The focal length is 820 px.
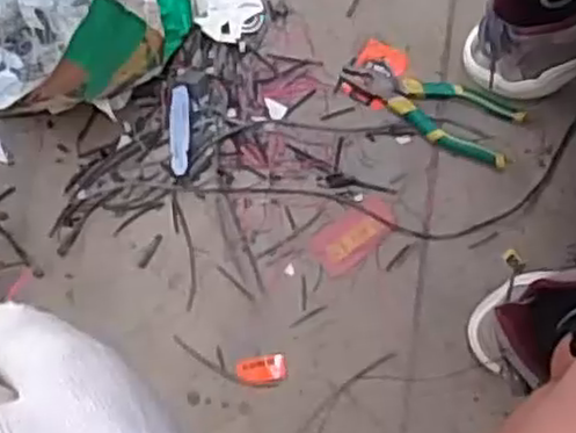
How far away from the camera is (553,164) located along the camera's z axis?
2.698ft

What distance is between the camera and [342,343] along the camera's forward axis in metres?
0.834

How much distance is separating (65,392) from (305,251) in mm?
614

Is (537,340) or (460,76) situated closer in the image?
(537,340)

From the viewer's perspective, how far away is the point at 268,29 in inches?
34.99

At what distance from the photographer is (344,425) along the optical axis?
2.699 feet

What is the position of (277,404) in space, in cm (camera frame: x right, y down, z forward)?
(-0.9, 18.5, 83.6)

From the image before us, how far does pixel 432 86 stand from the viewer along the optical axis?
847 millimetres

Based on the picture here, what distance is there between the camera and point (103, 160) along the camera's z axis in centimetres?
89.7

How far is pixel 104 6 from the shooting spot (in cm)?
67.4

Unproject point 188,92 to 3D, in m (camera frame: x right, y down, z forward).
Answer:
(-0.104, -0.131, 0.872)

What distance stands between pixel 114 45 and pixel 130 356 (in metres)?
0.322

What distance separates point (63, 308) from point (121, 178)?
5.66 inches

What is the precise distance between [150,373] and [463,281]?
0.327 m

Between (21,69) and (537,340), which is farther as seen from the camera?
(21,69)

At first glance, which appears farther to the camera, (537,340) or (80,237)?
(80,237)

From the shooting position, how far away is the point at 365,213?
2.775 ft

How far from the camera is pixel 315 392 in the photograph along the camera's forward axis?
830 millimetres

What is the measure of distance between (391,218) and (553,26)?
26.4 centimetres

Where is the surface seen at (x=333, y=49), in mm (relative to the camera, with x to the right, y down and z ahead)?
(49, -181, 877)

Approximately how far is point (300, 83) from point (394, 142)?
0.122m
